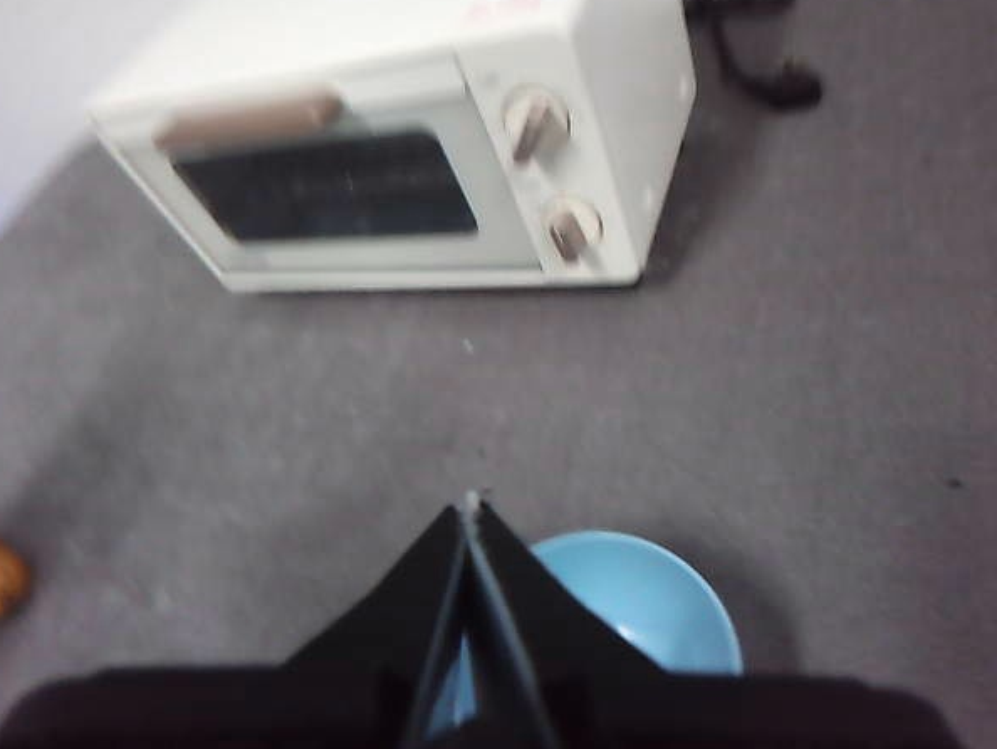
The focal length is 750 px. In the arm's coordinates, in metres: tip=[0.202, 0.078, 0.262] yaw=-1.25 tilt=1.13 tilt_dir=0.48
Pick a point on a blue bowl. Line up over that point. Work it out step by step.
Blue bowl: at (647, 605)
Where the gripper would land: below the image
Gap right in the image ≈ 0.013 m
Gap up in the image ≈ 0.087 m
Image right, in the arm's axes = (cos(yaw), sin(yaw)) = (cos(-1.25), sin(-1.25)) = (0.315, -0.949)
Image up, in the arm's axes = (-sin(yaw), cos(yaw)) = (0.949, 0.315)
Move = gap right × image right + gap up × image up = 0.013 × (0.315, -0.949) + 0.087 × (0.949, 0.315) = (0.087, 0.015) m
Target = tip + move = (0.202, 0.078) + (0.087, 0.015) = (0.289, 0.093) m
Distance to move = √(0.087² + 0.015²) = 0.088 m
Lined up to begin with (within 0.02 m)? 0.088 ≥ 0.02, so no
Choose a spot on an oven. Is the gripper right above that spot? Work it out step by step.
Oven: at (412, 125)
Where the gripper would land: below the image
Gap right in the image ≈ -0.070 m
Gap up in the image ≈ 0.330 m
Image right, in the arm's axes = (cos(yaw), sin(yaw)) = (cos(-1.25), sin(-1.25)) = (0.315, -0.949)
Image up, in the arm's axes = (-sin(yaw), cos(yaw)) = (0.949, 0.315)
Move = gap right × image right + gap up × image up = -0.070 × (0.315, -0.949) + 0.330 × (0.949, 0.315) = (0.291, 0.170) m
Target = tip + move = (0.202, 0.078) + (0.291, 0.170) = (0.493, 0.248) m
Distance to move = √(0.291² + 0.170²) = 0.337 m
Lined up (within 0.02 m)? 0.337 ≥ 0.02, so no
